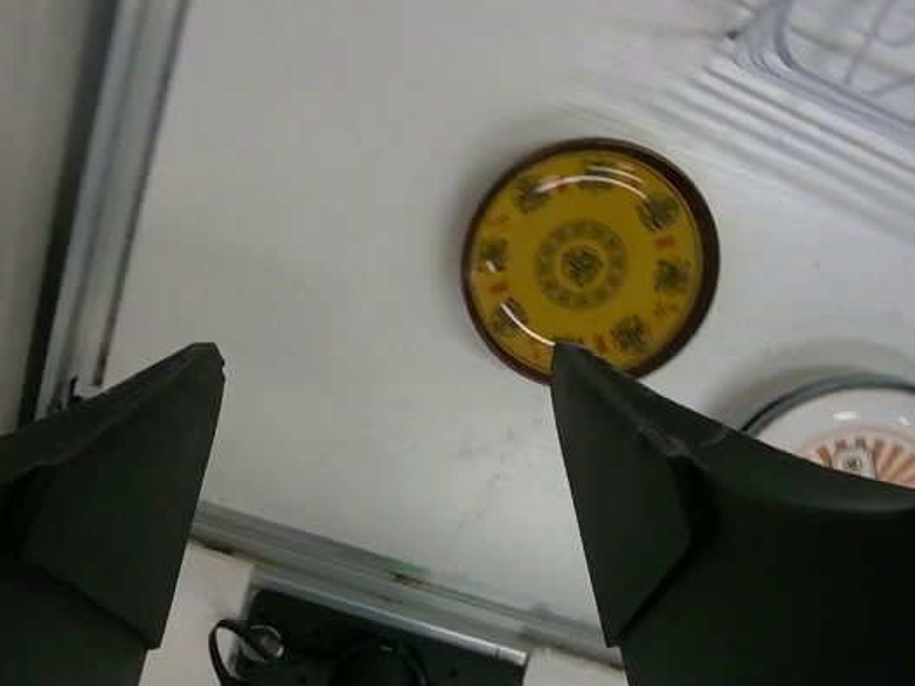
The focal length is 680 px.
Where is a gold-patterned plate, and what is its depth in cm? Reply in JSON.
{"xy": [589, 245], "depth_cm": 40.9}
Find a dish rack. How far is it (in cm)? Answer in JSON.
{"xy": [851, 28], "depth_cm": 39.6}
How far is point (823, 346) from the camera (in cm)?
42.8
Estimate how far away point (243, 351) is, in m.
0.447
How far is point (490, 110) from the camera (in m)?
0.414
